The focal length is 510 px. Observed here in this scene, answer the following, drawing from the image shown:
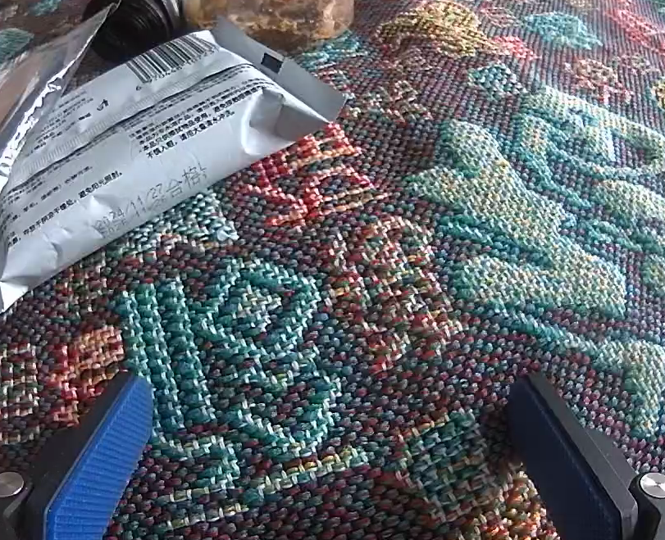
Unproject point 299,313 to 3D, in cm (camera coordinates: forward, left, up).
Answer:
(13.0, 0.8, -1.1)

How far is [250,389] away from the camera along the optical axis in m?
0.118

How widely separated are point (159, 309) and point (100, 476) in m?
0.056

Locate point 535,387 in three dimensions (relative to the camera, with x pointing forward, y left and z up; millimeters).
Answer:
(103, -44, -26)

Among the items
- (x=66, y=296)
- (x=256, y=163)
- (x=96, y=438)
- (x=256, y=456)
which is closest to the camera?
(x=96, y=438)

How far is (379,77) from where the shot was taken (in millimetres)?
191

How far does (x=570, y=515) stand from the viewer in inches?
3.08

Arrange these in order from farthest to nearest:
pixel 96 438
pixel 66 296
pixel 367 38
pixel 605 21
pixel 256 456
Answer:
pixel 605 21 > pixel 367 38 > pixel 66 296 > pixel 256 456 > pixel 96 438

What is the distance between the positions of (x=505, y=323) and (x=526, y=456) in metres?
0.039

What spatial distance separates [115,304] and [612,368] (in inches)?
5.40

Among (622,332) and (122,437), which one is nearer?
(122,437)

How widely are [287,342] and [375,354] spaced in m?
0.022

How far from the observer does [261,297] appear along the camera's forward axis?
0.133m

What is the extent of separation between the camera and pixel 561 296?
13.2cm

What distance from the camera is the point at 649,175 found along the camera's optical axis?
16.1 centimetres

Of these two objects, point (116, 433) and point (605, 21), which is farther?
point (605, 21)

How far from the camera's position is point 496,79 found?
190 millimetres

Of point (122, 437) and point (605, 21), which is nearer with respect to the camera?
point (122, 437)

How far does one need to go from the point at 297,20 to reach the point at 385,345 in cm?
14.6

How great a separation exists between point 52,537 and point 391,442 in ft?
0.245

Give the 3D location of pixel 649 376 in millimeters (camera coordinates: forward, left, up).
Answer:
(117, -86, -30)

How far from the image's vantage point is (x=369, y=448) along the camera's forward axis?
0.110 meters

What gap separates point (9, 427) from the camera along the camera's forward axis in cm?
10.9
